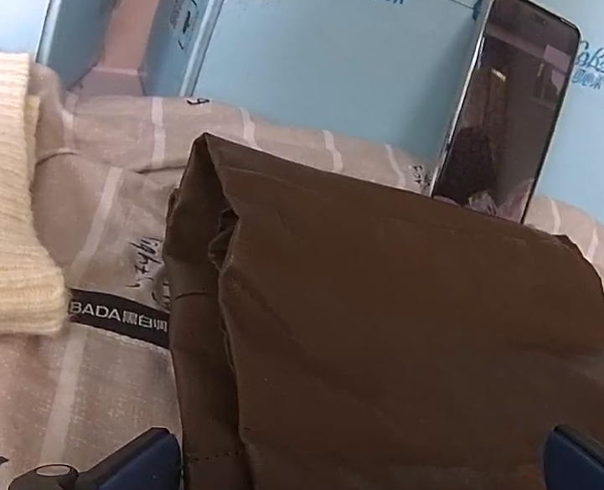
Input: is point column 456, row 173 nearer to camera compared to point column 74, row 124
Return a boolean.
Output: false
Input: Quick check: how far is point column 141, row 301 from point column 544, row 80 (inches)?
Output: 10.9 inches
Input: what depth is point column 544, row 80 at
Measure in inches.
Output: 14.2 inches
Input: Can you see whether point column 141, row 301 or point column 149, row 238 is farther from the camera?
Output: point column 149, row 238
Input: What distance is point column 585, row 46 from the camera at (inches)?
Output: 15.1 inches
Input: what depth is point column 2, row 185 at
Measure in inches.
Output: 8.1 inches
